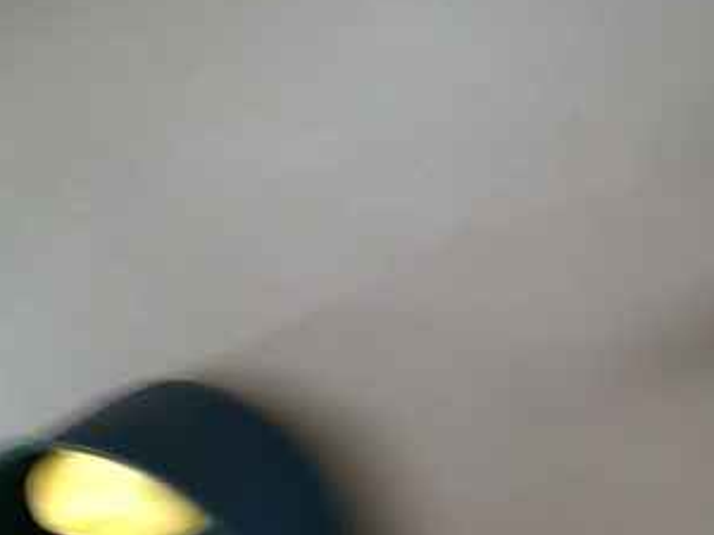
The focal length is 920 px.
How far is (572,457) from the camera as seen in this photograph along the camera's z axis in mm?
366

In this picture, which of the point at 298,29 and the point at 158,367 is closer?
the point at 298,29

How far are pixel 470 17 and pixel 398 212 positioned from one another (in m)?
0.079

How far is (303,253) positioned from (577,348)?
12.1cm

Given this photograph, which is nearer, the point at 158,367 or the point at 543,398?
the point at 543,398

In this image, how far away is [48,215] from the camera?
436 mm

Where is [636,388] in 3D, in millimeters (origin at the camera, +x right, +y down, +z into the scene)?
(109, 47, 349)

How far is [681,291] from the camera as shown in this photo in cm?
33.6

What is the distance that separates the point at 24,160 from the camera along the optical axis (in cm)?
43.4

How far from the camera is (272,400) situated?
0.416 meters

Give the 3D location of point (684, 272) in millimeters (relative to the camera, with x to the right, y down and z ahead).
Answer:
(122, 2, 334)

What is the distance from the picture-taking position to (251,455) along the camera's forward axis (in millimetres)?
395

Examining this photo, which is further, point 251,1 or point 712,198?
point 251,1

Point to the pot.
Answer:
(270, 519)

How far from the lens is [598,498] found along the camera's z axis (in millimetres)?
365

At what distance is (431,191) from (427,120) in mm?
27

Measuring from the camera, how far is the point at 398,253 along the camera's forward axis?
376mm

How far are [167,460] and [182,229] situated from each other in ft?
0.338
